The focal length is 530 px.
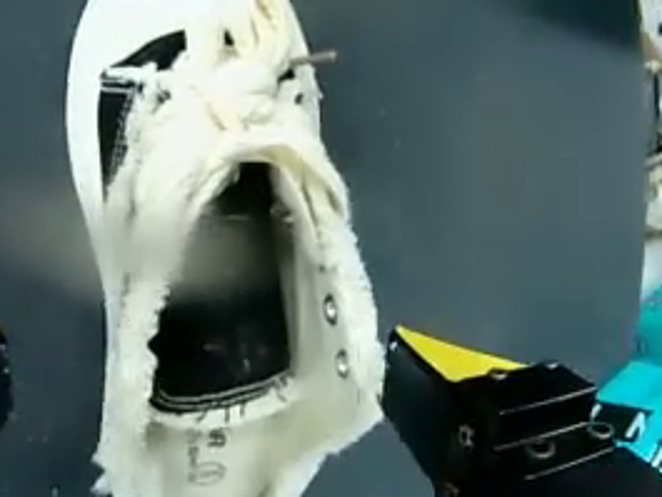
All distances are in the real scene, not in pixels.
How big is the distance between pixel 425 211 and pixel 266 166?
151 mm

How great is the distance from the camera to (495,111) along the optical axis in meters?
0.318

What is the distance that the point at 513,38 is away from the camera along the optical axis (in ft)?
1.063

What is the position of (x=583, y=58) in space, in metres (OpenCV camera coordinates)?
(0.214, -0.140, 0.378)

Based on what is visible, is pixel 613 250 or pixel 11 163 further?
pixel 613 250

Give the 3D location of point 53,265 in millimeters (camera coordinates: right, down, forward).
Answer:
(-109, 10, 190)

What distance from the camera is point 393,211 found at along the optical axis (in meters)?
0.280

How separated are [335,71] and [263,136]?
0.407 feet

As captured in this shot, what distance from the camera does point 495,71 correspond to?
0.316 meters

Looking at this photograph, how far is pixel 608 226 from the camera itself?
0.418 metres

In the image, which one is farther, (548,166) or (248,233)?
(548,166)

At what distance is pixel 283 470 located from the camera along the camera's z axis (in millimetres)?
208

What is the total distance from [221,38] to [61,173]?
92 mm

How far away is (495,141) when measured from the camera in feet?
1.053

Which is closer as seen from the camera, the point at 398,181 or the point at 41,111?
the point at 41,111

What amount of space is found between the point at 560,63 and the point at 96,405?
375mm

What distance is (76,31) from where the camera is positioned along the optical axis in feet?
0.589
